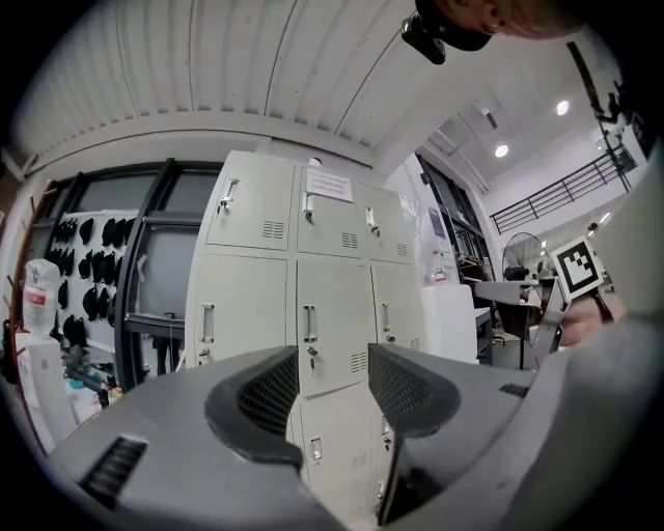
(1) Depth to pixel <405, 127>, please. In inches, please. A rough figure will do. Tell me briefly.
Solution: Looks like 43 inches.
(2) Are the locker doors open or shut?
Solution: The locker doors look shut.
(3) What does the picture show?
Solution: A fisheye view past two dark gripper jaws shows a bank of pale metal lockers in a bright room with a corrugated white ceiling.
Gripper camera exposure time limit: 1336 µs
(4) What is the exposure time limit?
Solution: 1336 µs
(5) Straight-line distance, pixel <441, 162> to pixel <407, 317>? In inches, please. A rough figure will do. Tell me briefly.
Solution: ~197 inches
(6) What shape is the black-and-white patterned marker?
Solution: The marker is square.
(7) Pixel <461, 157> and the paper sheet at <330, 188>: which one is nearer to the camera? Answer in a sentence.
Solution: The paper sheet at <330, 188> is nearer the lens.
